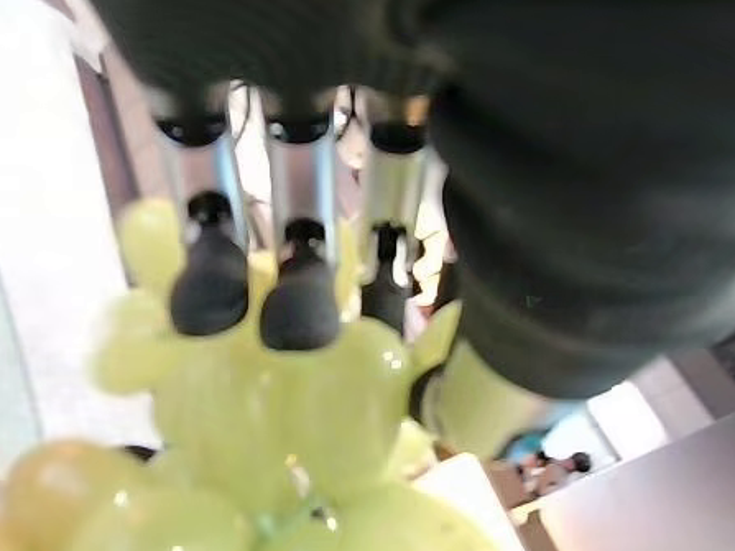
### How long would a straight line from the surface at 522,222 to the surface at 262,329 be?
Around 6.4 centimeters

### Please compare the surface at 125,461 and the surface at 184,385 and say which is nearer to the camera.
The surface at 125,461

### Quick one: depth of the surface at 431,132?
Around 7.2 centimeters

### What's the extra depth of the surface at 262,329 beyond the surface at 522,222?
Around 4.6 centimeters

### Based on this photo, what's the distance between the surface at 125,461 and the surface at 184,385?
Around 2.5 centimeters

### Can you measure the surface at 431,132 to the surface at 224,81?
Around 3.3 centimeters

